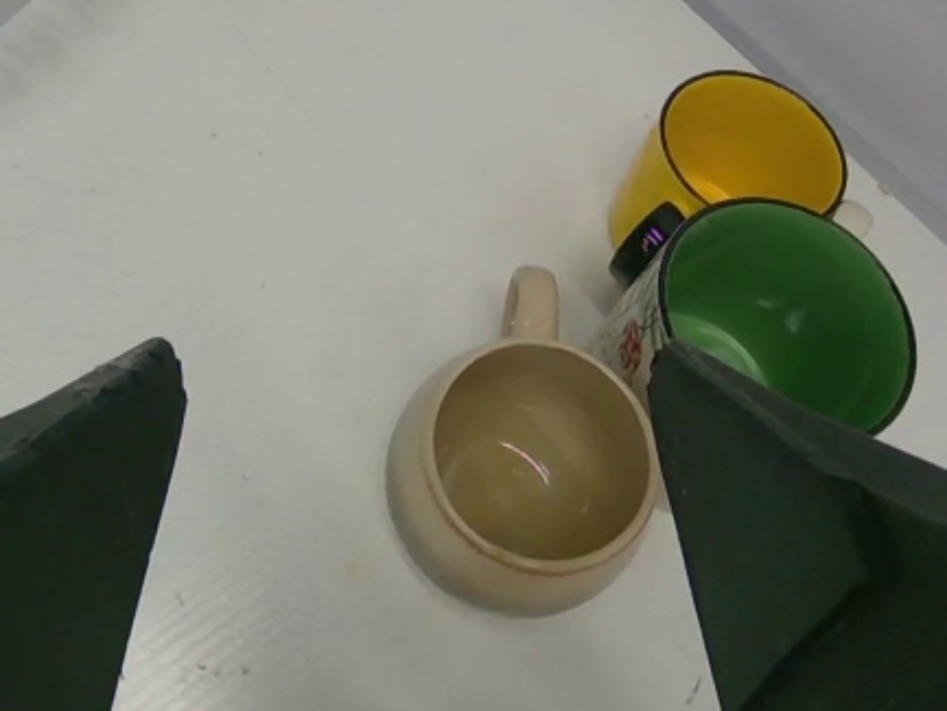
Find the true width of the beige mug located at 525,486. 9.2 centimeters
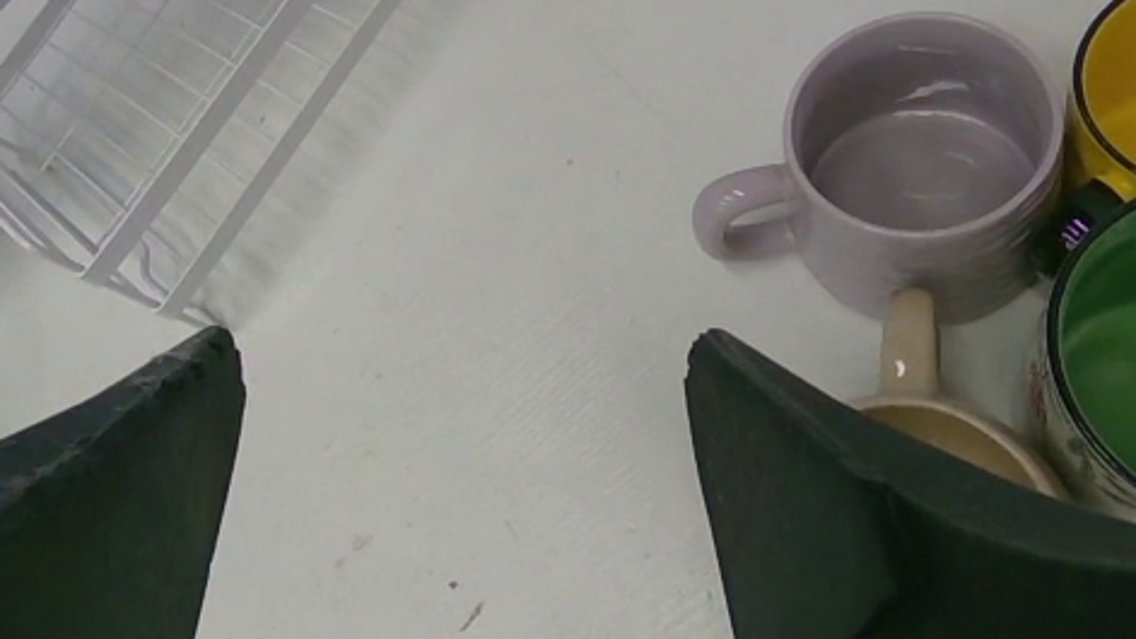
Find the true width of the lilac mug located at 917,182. 9.2 centimeters
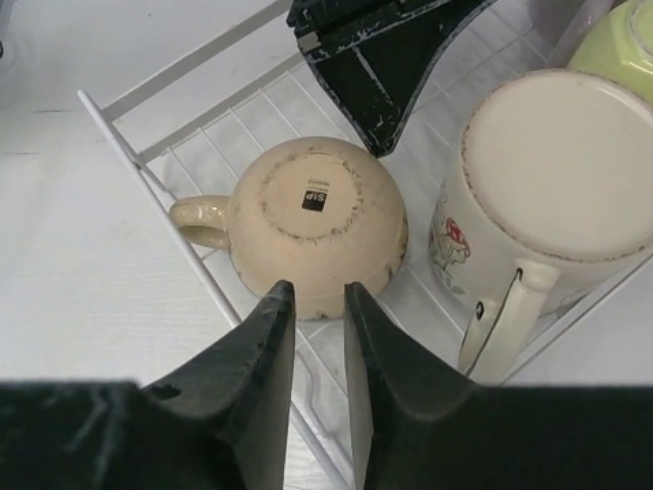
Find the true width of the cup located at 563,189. 9.0 centimeters
